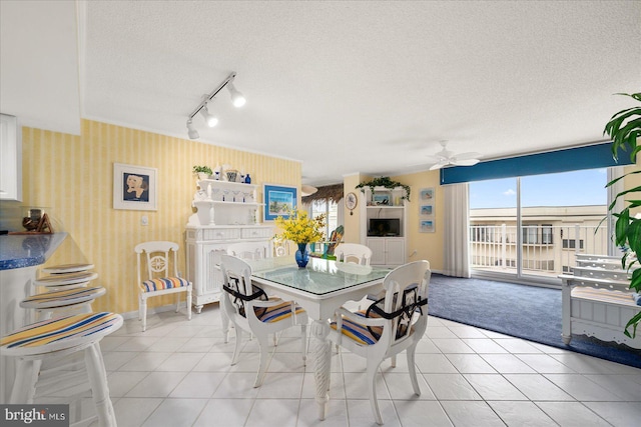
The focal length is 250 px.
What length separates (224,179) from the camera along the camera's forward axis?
148 inches

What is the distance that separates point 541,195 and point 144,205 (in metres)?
6.73

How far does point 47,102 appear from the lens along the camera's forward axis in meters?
2.06

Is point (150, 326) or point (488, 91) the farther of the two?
point (150, 326)

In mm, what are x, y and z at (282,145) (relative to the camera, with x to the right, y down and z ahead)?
(-605, -1098, 4109)

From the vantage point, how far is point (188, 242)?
3.46 meters

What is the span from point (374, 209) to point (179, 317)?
4.76m

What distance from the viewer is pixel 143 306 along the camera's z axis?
2.75 meters

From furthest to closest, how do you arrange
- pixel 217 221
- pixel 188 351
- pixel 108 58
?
1. pixel 217 221
2. pixel 188 351
3. pixel 108 58

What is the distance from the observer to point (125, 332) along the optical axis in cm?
269

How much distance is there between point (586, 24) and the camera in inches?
62.4

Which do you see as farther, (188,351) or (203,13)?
(188,351)

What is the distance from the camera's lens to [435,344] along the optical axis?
2.49 m

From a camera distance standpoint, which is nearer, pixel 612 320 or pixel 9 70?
pixel 9 70

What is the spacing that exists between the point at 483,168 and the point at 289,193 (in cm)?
389

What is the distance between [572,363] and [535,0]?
2.70 meters

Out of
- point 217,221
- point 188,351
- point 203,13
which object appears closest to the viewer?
point 203,13

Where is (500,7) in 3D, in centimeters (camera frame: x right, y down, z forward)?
(103, -118, 145)

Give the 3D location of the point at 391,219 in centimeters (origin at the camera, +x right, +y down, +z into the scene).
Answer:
(174, 15, 627)

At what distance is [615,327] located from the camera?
214cm

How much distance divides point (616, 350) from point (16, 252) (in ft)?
14.7

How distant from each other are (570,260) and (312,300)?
621 cm

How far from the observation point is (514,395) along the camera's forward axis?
175 cm
